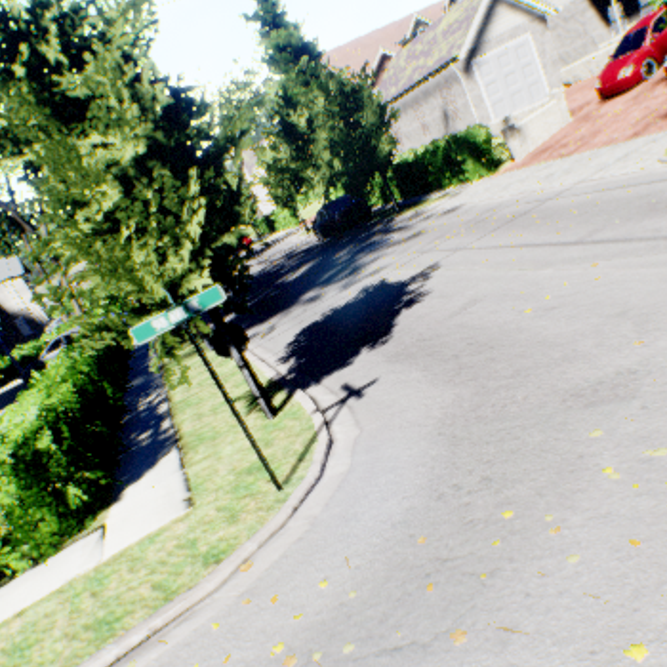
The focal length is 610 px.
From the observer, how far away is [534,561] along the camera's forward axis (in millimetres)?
3997

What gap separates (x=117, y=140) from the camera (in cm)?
745

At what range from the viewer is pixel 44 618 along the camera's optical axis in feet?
21.1

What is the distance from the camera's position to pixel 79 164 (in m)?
6.99

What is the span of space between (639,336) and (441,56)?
89.6 ft

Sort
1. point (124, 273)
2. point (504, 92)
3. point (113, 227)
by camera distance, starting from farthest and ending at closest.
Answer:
point (504, 92) > point (113, 227) > point (124, 273)

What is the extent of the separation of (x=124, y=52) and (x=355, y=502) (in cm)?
604

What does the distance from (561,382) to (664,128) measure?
13807 millimetres

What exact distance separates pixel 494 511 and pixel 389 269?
39.3ft

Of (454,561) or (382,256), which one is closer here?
(454,561)

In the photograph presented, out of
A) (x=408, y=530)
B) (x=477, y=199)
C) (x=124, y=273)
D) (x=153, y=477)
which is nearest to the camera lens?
(x=408, y=530)

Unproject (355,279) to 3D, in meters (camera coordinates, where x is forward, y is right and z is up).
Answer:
(17.35, 0.65, 1.47)

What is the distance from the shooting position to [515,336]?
25.8 ft

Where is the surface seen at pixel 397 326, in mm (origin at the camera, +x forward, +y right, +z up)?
(10942, 1162, 84)

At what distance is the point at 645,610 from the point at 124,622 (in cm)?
452

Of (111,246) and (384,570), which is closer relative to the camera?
(384,570)

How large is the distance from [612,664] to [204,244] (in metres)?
6.42

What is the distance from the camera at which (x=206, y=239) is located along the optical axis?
7.83 meters

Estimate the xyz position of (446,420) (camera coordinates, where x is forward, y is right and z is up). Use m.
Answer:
(6.56, 1.24, -0.96)

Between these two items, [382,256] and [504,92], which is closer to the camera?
[382,256]

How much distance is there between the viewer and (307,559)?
5295 mm

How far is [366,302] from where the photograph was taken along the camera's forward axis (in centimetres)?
1394

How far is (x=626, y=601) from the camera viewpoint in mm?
3366
